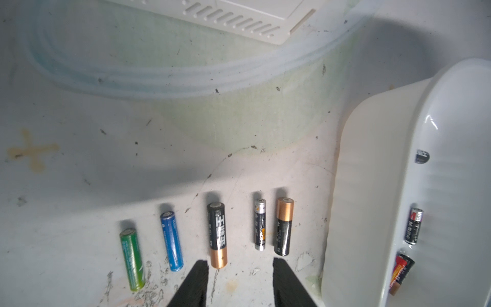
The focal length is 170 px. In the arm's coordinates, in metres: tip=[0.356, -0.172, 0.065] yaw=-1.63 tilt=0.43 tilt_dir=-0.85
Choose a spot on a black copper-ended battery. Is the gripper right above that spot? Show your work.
Black copper-ended battery: at (215, 208)
Spot straight below the gripper: (224, 223)
Gap right in the image ≈ -0.006 m
Gap up in the image ≈ 0.012 m
Image right, in the arm's axes = (cos(yaw), sin(yaw)) = (cos(-1.63), sin(-1.63)) = (-0.059, -0.998)
Image up, in the arm's axes = (-sin(yaw), cos(yaw)) = (0.998, -0.059)
Move = gap right × image right + gap up × image up = -0.006 × (-0.059, -0.998) + 0.012 × (0.998, -0.059) = (0.012, 0.005) m
New position = tip + move = (0.356, -0.172) + (0.012, 0.005) = (0.368, -0.167) m
Length of the move = √(0.012² + 0.005²) = 0.013 m
Lined up (within 0.02 m)? 0.013 < 0.02, so yes
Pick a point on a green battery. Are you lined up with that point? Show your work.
Green battery: at (128, 238)
Spot straight below the gripper: (224, 223)
Gap right in the image ≈ -0.067 m
Gap up in the image ≈ -0.003 m
Image right, in the arm's axes = (cos(yaw), sin(yaw)) = (cos(-1.63), sin(-1.63)) = (-0.059, -0.998)
Image up, in the arm's axes = (-sin(yaw), cos(yaw)) = (0.998, -0.059)
Move = gap right × image right + gap up × image up = -0.067 × (-0.059, -0.998) + (-0.003) × (0.998, -0.059) = (0.001, 0.067) m
New position = tip + move = (0.356, -0.172) + (0.001, 0.067) = (0.357, -0.105) m
Length of the move = √(0.001² + 0.067²) = 0.067 m
Lined up (within 0.02 m)? 0.067 ≥ 0.02, so no
